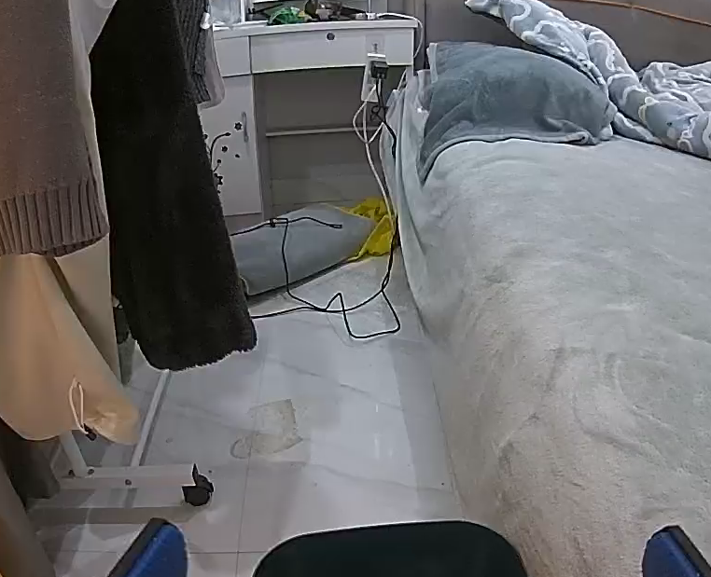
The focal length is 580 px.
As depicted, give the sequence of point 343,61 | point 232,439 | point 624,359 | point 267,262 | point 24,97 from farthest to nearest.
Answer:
point 343,61 > point 267,262 > point 232,439 > point 624,359 > point 24,97

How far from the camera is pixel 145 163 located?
590mm

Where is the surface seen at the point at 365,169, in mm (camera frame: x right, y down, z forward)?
(30, -419, 1986)

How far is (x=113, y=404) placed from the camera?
0.569 metres

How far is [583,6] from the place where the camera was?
1.620 m

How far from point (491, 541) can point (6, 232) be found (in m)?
0.448

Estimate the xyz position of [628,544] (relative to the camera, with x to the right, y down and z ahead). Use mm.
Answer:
(149, 138, 265)

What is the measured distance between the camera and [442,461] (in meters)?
0.893

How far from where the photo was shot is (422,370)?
3.681ft

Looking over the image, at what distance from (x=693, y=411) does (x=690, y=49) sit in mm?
1872

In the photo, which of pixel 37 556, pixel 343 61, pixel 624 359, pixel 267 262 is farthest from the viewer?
pixel 343 61

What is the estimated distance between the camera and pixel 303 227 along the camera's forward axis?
157.8 centimetres

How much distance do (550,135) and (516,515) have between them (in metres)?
0.843

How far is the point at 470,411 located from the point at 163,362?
1.242ft

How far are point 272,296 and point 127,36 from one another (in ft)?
3.107

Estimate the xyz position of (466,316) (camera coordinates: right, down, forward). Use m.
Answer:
(0.134, 0.033, 0.688)

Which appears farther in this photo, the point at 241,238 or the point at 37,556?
the point at 241,238

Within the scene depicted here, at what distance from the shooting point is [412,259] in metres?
1.151

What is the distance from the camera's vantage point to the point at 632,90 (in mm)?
1155

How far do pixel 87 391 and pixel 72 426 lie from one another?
0.199 feet

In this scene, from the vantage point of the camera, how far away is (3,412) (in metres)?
0.568

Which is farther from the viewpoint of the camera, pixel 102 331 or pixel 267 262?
pixel 267 262

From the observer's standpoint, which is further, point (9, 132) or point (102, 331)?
point (102, 331)
